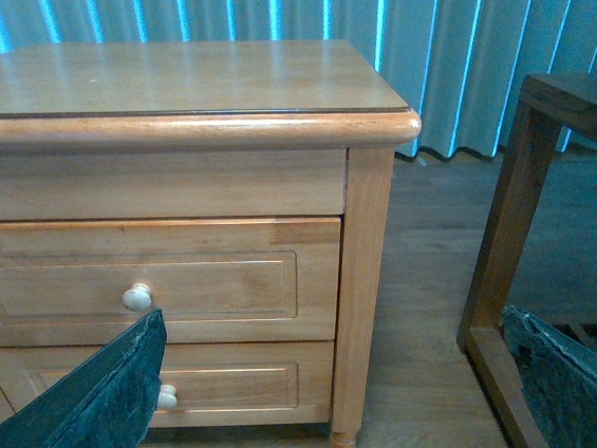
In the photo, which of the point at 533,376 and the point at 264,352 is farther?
the point at 264,352

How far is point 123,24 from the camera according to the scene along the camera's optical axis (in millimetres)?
1194

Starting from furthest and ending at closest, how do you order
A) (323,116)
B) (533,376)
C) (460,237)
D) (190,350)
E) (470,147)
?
(470,147), (460,237), (190,350), (323,116), (533,376)

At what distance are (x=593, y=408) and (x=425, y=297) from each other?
86.4 cm

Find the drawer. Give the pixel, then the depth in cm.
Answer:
(148,278), 38.9 cm

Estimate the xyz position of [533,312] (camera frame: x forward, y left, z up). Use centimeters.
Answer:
(87.3, -48.9, -18.4)

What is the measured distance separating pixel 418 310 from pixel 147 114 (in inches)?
27.80

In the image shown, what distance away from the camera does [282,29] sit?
131.7 centimetres

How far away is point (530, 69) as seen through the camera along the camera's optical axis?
143.1 cm

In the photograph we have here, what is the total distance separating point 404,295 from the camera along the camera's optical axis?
2.967 ft

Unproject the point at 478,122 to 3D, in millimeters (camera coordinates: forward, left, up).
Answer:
(1579, -674, 383)

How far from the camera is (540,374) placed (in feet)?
0.281

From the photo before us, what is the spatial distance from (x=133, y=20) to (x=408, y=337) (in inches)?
44.07

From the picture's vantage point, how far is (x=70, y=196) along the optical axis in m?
0.343

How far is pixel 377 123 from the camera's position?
312mm

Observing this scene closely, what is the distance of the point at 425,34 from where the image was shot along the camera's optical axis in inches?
53.66

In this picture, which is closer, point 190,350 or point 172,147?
point 172,147

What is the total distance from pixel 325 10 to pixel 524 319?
4.557 feet
